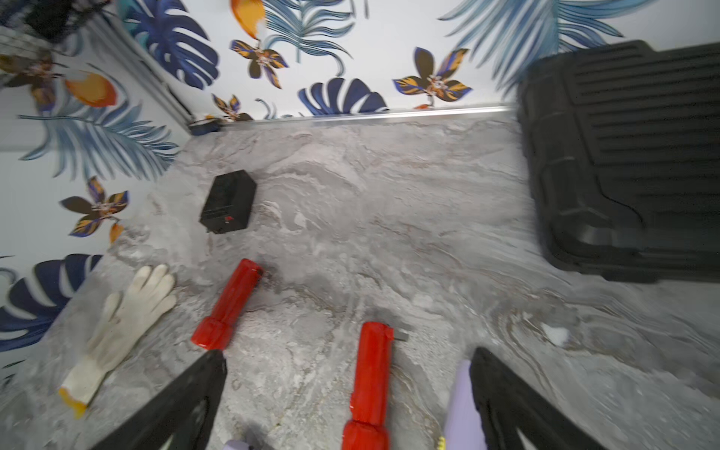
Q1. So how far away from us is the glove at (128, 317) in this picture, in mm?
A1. 436 millimetres.

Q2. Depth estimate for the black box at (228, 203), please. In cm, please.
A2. 44.0 centimetres.

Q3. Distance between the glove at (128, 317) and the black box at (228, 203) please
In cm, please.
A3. 25.2 centimetres.

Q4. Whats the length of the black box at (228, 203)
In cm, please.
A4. 11.1 centimetres.

